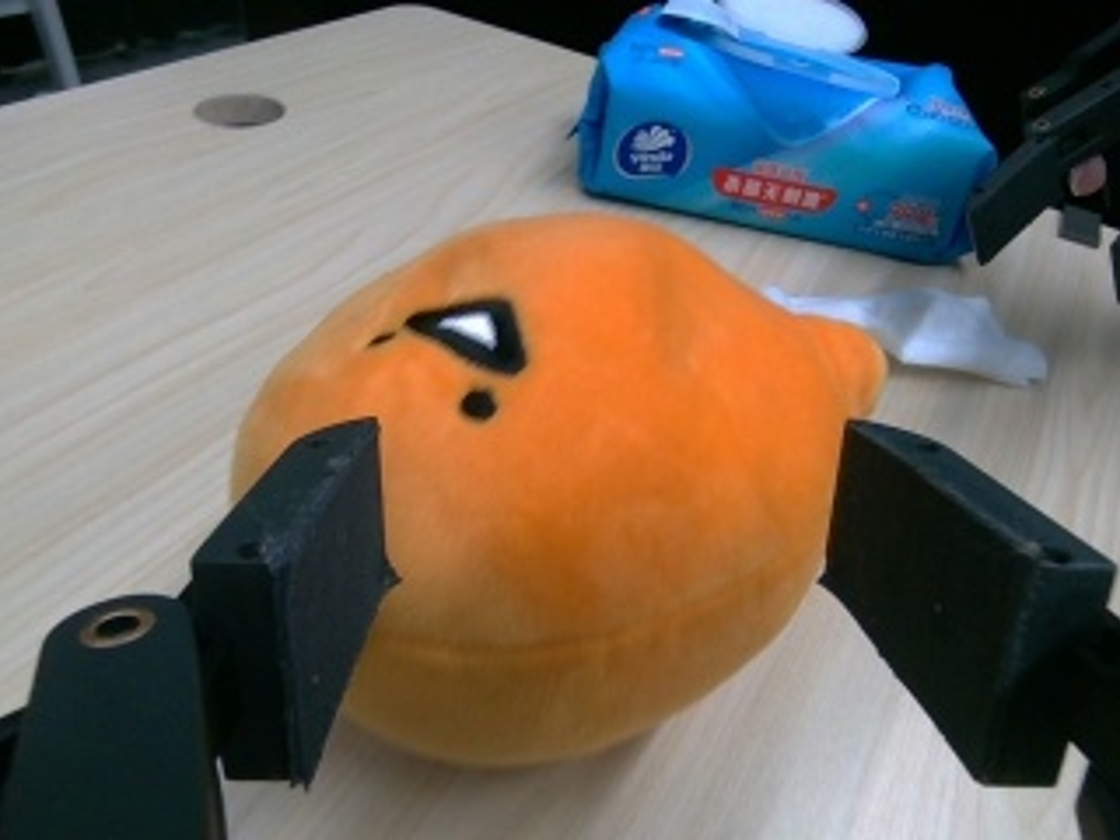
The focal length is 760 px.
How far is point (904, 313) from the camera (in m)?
0.319
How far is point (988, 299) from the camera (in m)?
0.363
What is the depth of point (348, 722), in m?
0.185
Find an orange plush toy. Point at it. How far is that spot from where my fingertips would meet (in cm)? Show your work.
Where the fingertips would meet: pixel (607, 471), depth: about 11.4 cm
Orange plush toy: pixel (610, 407), depth: about 12.7 cm
Forward = object depth - fingertip depth = 12.7 - 11.4 = 1.3 cm
Right of the fingertips: about 0.2 cm
Down from the fingertips: about -1.0 cm
Total distance = sqrt(forward^2 + right^2 + down^2) = sqrt(1.3^2 + 0.2^2 + (-1.0)^2) = 1.7 cm
